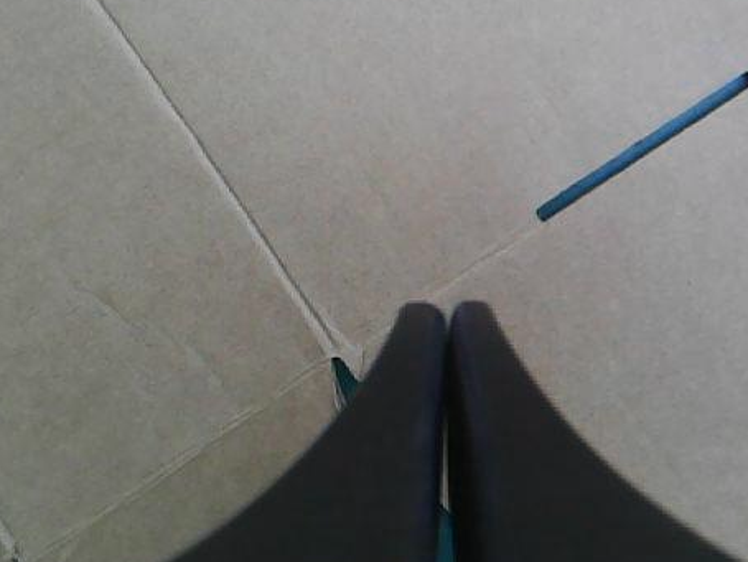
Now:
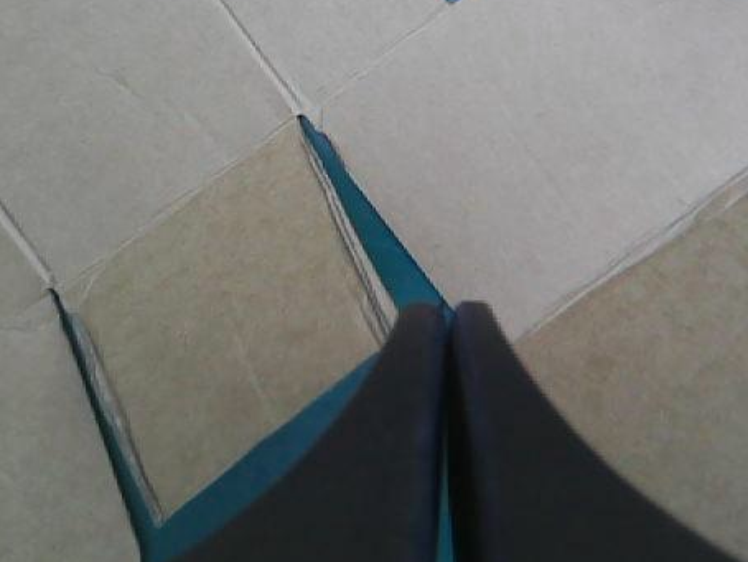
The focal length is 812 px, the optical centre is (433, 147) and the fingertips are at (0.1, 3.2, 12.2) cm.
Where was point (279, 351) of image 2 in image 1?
out of view
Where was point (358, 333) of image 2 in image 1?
out of view
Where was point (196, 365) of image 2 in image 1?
out of view
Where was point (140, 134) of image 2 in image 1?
[129, 370]
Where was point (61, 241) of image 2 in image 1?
[28, 501]
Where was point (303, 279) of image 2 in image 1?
out of view
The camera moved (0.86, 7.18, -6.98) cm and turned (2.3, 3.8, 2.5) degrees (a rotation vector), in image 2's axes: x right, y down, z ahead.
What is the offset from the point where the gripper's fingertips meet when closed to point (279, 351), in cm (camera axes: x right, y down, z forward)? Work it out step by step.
In image 1: out of view, so can't triangulate
Depth ~ 24.3 cm
Right of the camera = (x - centre x) * depth / focal length = (279 - 433) * 24.3 / 812 = -4.6 cm
Down from the camera = (y - centre y) * depth / focal length = (351 - 147) * 24.3 / 812 = 6.1 cm
Offset = (right, down, depth) - fingertips = (-4.6, 6.1, 24.3) - (0.1, 3.2, 12.2) = (-4.7, 2.9, 12.1) cm
Is that point where the fingertips would close? no
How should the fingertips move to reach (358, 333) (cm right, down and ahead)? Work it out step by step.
In image 1: out of view, so can't triangulate
Depth ~ 23.2 cm
Right of the camera = (x - centre x) * depth / focal length = (358 - 433) * 23.2 / 812 = -2.1 cm
Down from the camera = (y - centre y) * depth / focal length = (333 - 147) * 23.2 / 812 = 5.3 cm
Offset = (right, down, depth) - fingertips = (-2.1, 5.3, 23.2) - (0.1, 3.2, 12.2) = (-2.2, 2.1, 11.0) cm
Is that point where the fingertips would close? no
